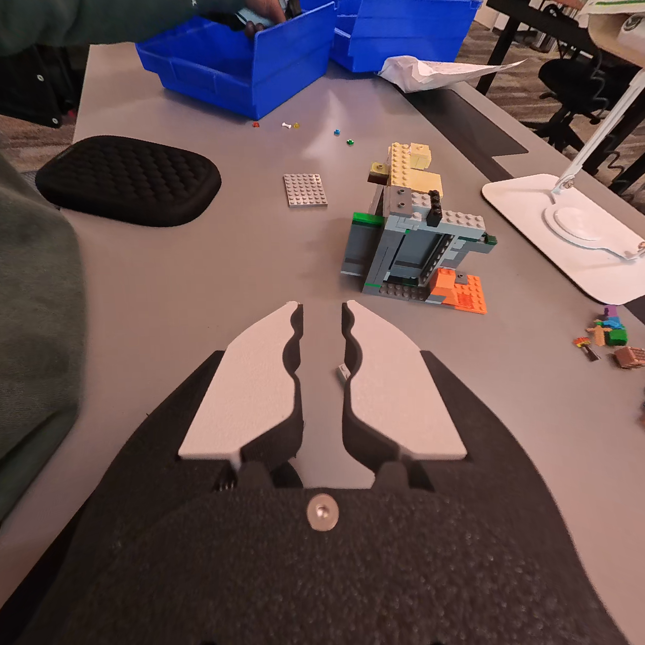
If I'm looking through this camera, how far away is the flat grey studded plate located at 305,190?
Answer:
350 millimetres.
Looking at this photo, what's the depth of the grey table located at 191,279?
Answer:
262 millimetres.
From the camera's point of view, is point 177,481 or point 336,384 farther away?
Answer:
Point 336,384.
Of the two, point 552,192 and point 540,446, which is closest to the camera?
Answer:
Point 540,446.
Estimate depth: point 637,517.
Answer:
194 millimetres.
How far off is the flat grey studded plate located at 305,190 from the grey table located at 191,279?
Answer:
188 millimetres.
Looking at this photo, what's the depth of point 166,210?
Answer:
284 millimetres.
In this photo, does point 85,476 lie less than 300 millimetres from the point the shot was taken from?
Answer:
Yes.
